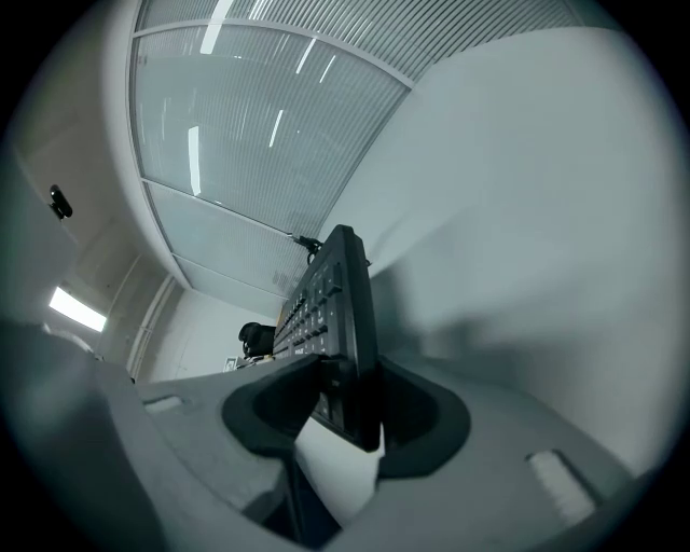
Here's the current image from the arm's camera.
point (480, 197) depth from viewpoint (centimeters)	10.6
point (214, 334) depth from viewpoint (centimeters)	218.8
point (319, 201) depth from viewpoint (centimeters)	90.8
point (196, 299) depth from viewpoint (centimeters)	226.4
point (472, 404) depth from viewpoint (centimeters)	6.7
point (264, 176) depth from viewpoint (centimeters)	78.9
